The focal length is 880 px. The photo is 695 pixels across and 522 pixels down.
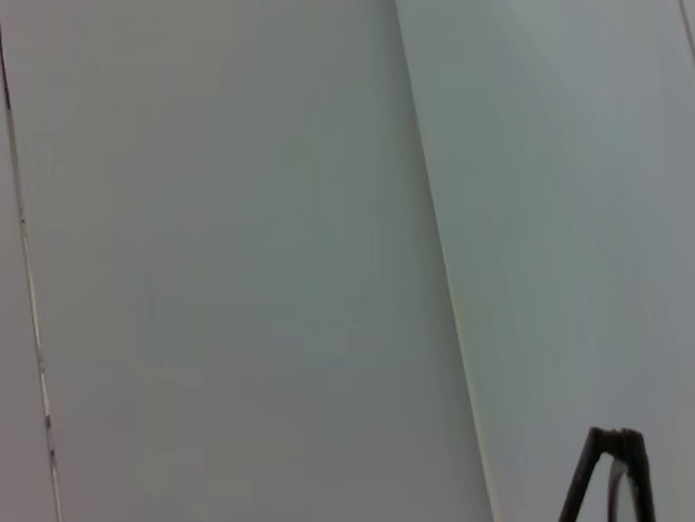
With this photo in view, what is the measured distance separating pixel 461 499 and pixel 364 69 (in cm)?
42.1

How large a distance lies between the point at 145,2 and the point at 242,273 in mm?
257

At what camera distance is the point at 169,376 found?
0.773 metres

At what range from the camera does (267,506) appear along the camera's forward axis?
0.772 m

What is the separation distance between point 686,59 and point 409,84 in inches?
15.19

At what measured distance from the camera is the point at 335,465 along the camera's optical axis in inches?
31.29

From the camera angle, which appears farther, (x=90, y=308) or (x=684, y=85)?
(x=90, y=308)

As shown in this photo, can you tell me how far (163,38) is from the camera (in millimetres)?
815

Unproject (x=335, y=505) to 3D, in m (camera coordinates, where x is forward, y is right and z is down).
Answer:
(0.788, -0.011, 0.215)

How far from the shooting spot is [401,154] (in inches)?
34.10

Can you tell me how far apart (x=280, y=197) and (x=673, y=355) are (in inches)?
15.60

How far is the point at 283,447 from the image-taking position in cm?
78.6

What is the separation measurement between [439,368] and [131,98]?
0.372 m

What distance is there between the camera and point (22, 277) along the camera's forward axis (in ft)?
2.517

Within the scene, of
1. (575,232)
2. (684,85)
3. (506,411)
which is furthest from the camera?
(506,411)

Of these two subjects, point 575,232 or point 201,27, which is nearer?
point 575,232

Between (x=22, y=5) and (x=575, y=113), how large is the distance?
473 millimetres

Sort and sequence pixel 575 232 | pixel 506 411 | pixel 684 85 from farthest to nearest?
pixel 506 411, pixel 575 232, pixel 684 85

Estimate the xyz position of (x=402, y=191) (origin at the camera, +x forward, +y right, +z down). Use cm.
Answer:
(85.9, 5.3, -6.8)

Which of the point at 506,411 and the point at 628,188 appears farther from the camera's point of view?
the point at 506,411

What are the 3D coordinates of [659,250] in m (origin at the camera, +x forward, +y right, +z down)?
(0.567, 0.202, -0.007)

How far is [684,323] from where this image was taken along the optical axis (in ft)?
1.820

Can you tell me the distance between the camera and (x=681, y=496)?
0.576 m
